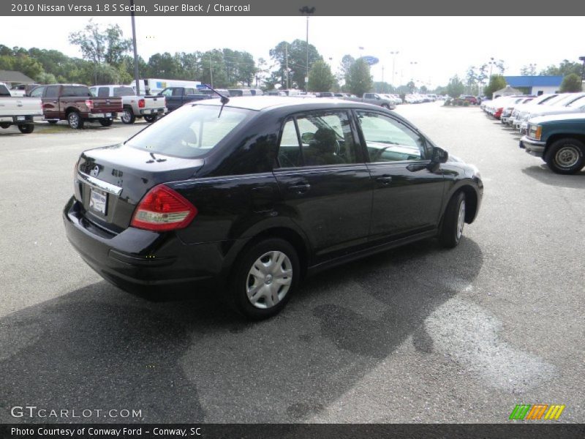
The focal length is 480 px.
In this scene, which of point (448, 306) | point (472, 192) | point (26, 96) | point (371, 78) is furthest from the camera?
point (371, 78)

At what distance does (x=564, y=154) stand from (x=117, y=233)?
10.8 m

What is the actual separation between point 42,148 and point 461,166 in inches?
522

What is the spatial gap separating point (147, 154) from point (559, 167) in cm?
1034

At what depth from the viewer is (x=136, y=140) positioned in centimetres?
418

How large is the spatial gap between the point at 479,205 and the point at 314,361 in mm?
3483

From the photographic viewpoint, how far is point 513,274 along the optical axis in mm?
4855

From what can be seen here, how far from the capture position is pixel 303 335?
3.60m

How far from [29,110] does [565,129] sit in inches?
728

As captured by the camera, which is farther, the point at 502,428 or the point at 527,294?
the point at 527,294

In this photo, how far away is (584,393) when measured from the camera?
2.97 metres

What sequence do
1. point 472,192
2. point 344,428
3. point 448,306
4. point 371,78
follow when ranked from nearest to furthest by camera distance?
point 344,428
point 448,306
point 472,192
point 371,78

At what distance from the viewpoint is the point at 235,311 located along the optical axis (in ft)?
11.9

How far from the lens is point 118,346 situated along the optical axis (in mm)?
3355

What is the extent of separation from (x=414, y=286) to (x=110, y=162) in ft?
9.42

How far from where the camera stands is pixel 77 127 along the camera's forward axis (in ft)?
72.3

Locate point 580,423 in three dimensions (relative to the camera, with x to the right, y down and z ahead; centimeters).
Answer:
(162, 115, 272)

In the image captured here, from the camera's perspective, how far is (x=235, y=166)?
3.46 m

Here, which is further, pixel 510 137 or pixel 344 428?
pixel 510 137

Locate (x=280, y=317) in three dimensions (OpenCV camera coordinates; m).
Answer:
(-0.10, 0.79, 3.86)

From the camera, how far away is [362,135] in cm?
438

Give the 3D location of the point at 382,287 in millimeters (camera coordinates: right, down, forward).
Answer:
(837, 634, 4477)

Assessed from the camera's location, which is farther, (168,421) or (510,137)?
(510,137)
